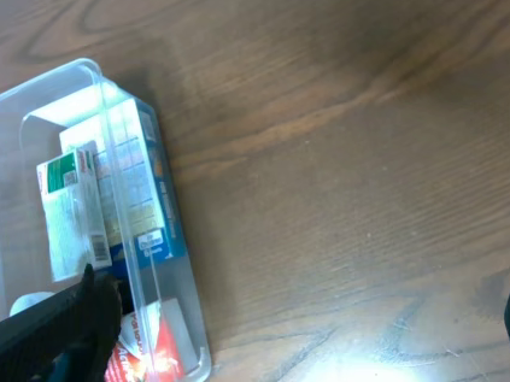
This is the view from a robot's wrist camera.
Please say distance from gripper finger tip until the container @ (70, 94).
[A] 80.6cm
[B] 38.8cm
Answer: B
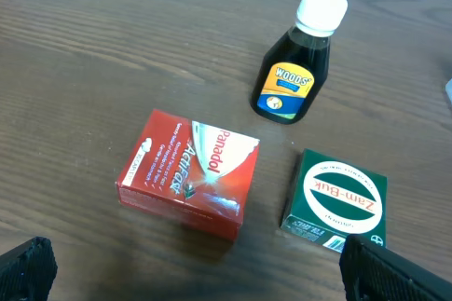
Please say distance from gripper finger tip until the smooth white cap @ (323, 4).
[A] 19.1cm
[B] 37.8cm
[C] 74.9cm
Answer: A
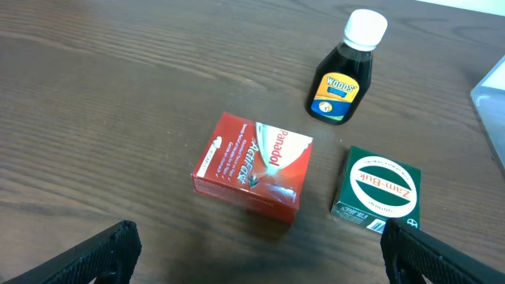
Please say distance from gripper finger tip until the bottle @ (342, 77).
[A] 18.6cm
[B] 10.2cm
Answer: A
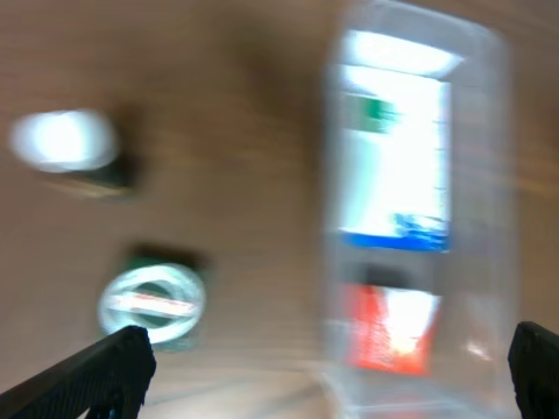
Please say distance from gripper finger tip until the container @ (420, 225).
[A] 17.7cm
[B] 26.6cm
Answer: B
